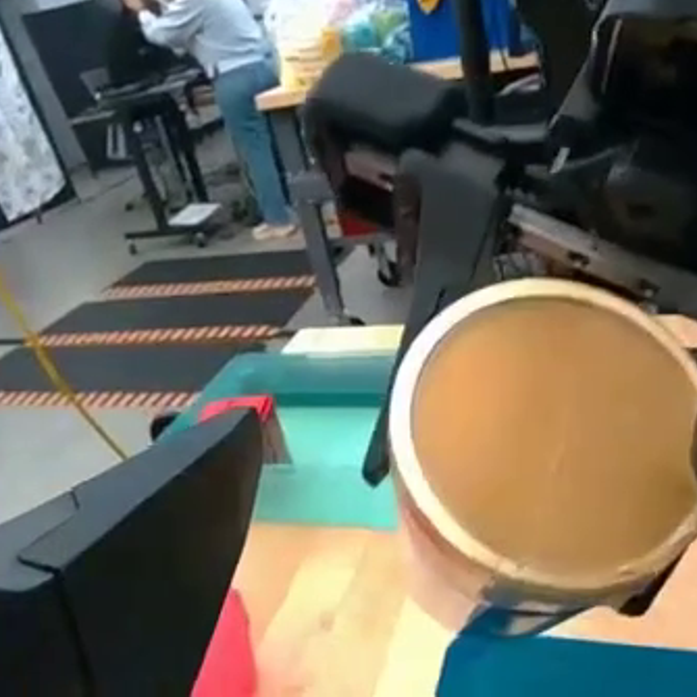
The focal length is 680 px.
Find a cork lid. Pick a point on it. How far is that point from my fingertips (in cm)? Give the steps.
Where the fingertips would meet: pixel (474, 447), depth ≈ 11.0 cm
Cork lid: pixel (552, 394), depth ≈ 13.0 cm
Forward = object depth - fingertip depth = 13.0 - 11.0 = 2.0 cm
Right of the fingertips ≈ 1.7 cm
Down from the fingertips ≈ -0.7 cm
Total distance = √(forward² + right² + down²) = √(2.0² + 1.7² + (-0.7)²) = 2.7 cm
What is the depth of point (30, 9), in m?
5.768
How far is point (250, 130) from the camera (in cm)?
291.0
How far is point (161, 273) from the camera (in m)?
4.091
